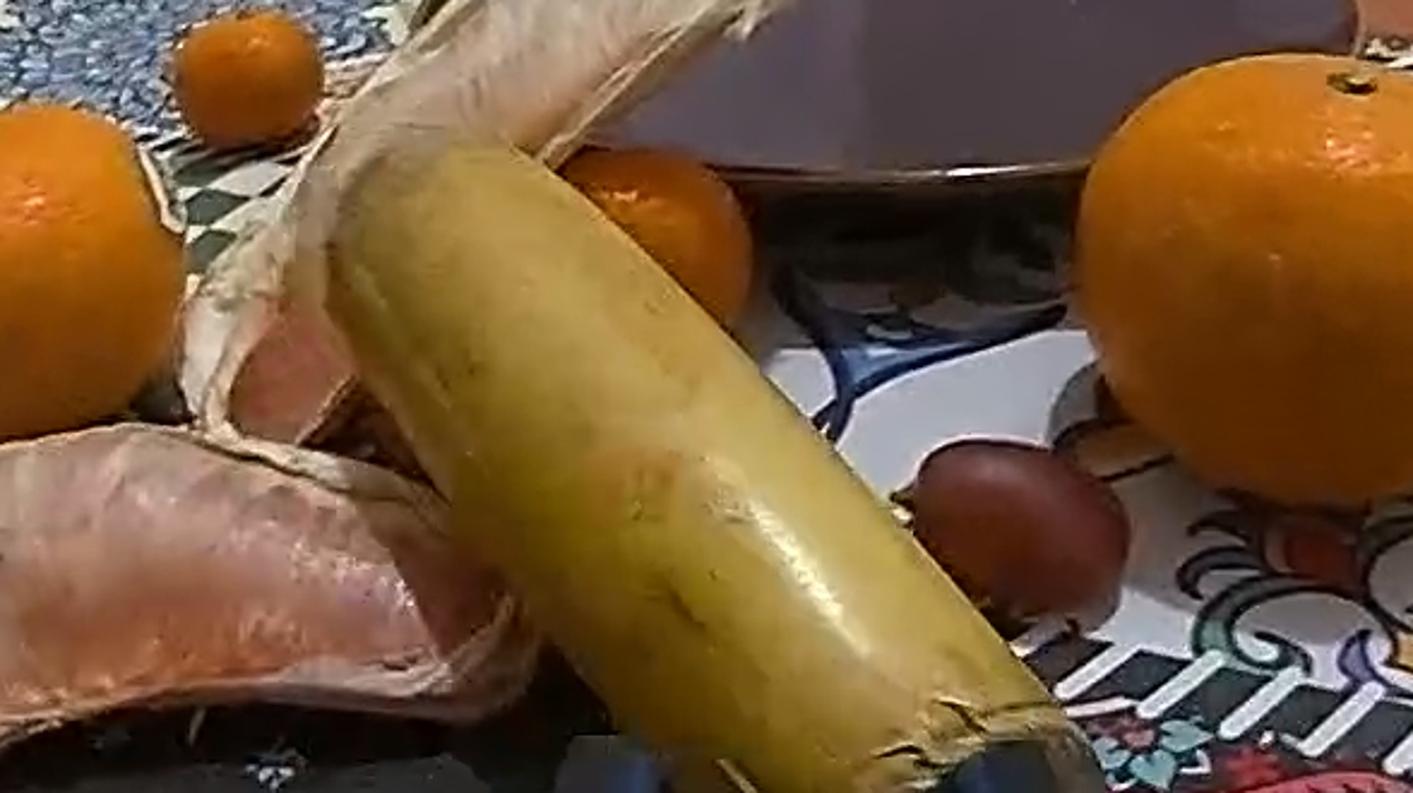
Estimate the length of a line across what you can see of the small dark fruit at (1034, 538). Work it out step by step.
Physical span: about 2.8 cm
Edge pixels: (948, 444), (1105, 616)
Span in pixels = sqrt((1105 - 948)^2 + (616 - 444)^2) = 233 px
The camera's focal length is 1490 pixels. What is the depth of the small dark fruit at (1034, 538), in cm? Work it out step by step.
Depth = focal length * physical span / span in pixels = 1490 * 2.8 / 233 = 17.9 cm
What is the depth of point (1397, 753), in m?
0.160
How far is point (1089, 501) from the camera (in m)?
0.177
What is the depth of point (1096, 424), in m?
0.212
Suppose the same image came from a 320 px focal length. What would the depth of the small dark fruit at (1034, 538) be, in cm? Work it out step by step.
Depth = focal length * physical span / span in pixels = 320 * 2.8 / 233 = 3.8 cm
